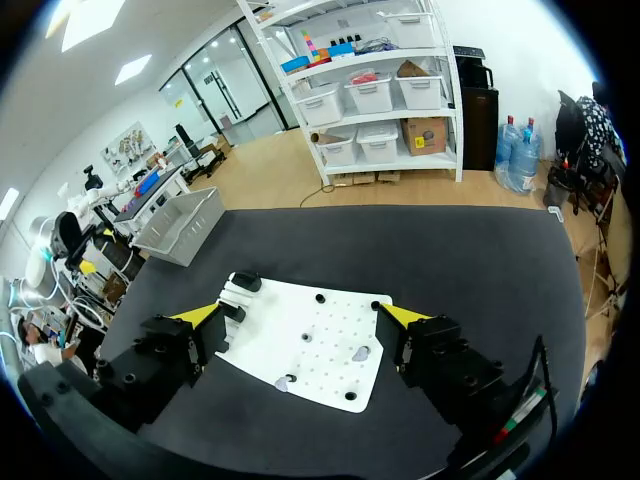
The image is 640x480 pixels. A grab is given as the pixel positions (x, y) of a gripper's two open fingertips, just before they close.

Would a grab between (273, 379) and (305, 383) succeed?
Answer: Yes

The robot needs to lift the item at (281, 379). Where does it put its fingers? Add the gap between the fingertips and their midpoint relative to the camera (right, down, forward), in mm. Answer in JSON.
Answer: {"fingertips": [[284, 398], [294, 366]], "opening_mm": 47, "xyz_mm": [-23, 188, 217]}

